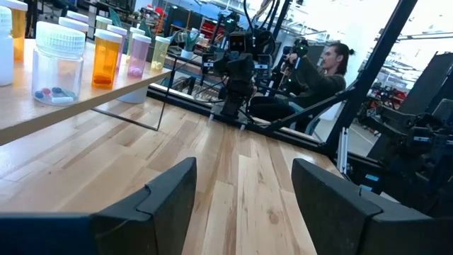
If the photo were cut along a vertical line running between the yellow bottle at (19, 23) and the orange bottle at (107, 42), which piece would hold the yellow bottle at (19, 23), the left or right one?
Left.
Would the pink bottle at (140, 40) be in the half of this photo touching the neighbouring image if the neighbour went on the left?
Yes.
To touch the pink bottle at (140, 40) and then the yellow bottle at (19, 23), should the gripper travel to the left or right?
Left.
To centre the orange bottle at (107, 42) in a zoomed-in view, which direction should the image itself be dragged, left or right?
Right.
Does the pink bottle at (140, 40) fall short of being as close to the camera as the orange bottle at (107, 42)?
Yes.
